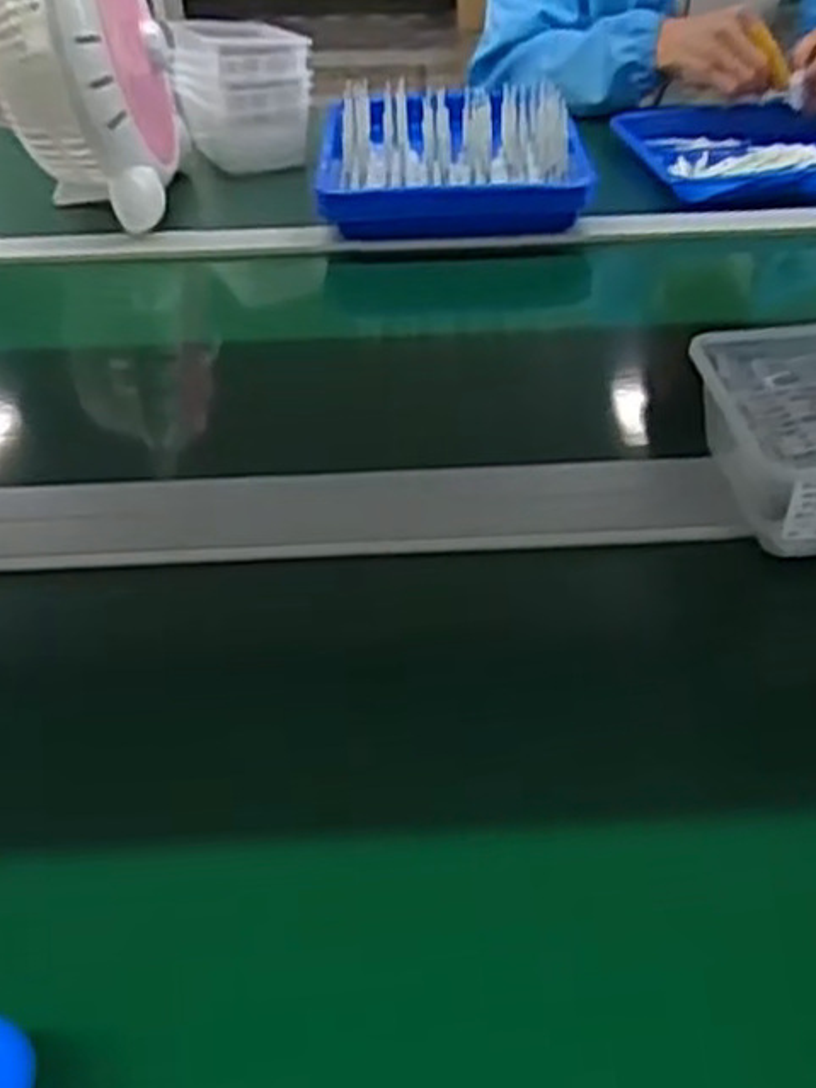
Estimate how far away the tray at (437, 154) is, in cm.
104.8
